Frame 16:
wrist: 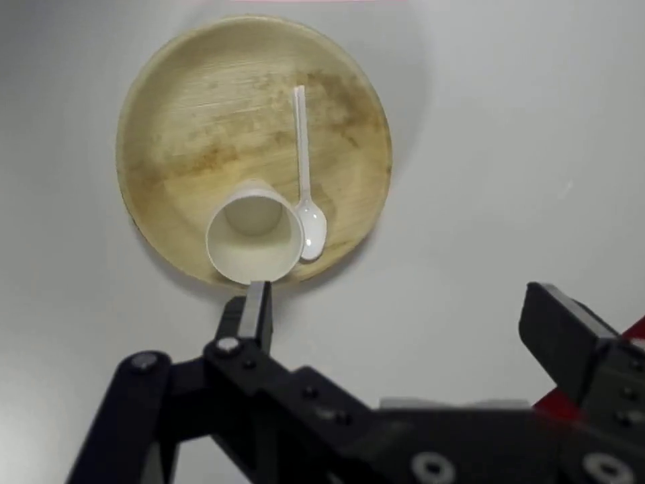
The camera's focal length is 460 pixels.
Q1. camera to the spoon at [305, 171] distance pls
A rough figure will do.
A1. around 45 centimetres

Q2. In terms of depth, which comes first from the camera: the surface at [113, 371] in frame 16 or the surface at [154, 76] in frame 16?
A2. the surface at [154, 76] in frame 16

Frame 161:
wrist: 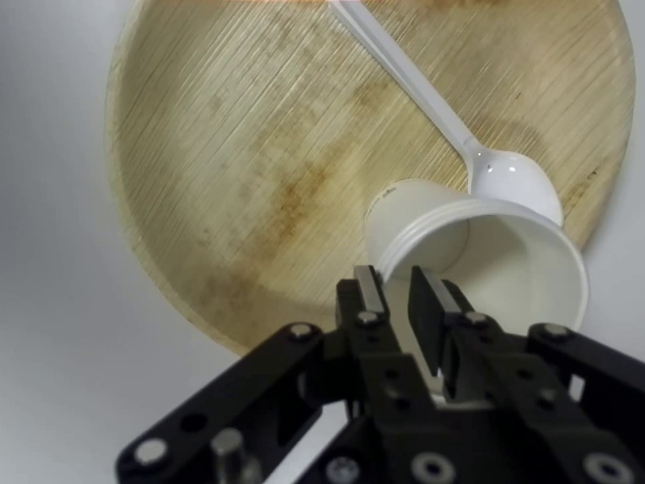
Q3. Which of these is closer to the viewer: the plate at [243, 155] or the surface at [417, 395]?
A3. the surface at [417, 395]

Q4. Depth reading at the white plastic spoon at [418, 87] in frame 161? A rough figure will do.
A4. around 23 centimetres

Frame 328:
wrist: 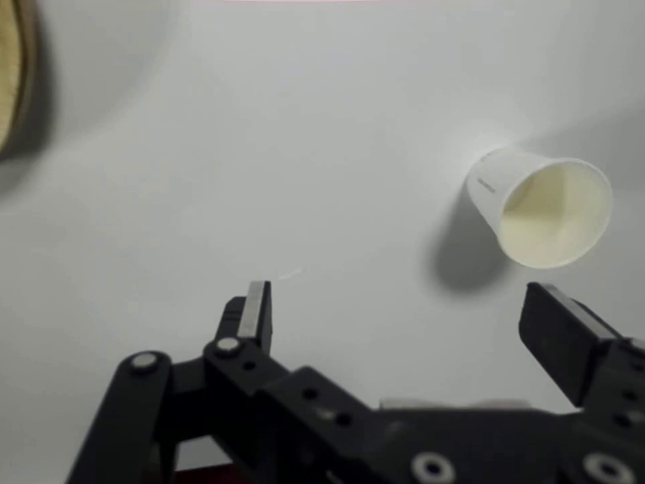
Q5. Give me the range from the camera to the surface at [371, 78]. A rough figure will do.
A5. around 36 centimetres

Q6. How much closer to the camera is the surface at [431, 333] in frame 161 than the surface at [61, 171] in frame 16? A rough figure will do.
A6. 29 centimetres

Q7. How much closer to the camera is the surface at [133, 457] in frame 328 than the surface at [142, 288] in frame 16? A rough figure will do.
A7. 41 centimetres

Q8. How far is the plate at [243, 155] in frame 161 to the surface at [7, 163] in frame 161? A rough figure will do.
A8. around 15 centimetres

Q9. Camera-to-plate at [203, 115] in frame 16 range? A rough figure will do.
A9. around 42 centimetres

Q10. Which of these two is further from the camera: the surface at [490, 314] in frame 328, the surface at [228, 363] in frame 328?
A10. the surface at [490, 314] in frame 328

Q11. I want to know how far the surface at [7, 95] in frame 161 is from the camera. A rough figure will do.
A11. around 26 centimetres

